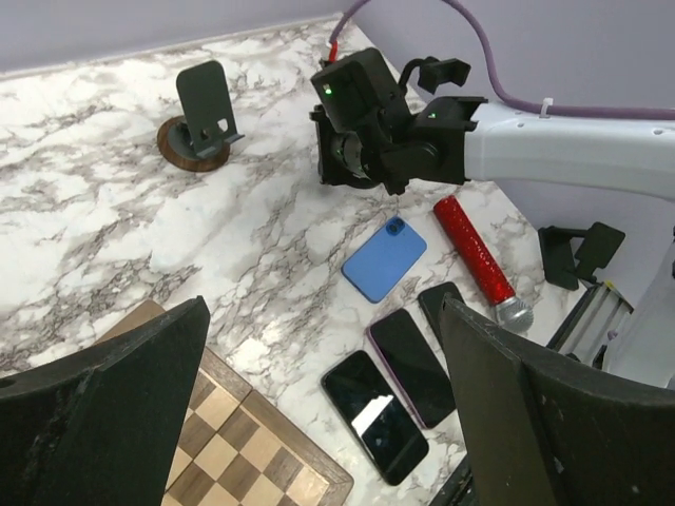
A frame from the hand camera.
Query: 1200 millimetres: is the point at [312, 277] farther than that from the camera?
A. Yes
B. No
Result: B
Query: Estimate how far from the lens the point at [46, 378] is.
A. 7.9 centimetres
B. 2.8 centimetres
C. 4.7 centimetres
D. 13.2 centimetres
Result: A
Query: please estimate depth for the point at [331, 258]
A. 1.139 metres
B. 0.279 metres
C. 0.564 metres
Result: C
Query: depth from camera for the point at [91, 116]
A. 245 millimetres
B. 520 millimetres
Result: B
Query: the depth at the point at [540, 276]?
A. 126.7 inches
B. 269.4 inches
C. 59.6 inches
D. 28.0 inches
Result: D
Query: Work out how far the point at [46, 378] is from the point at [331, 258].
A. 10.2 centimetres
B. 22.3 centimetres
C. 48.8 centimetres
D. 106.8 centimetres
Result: C
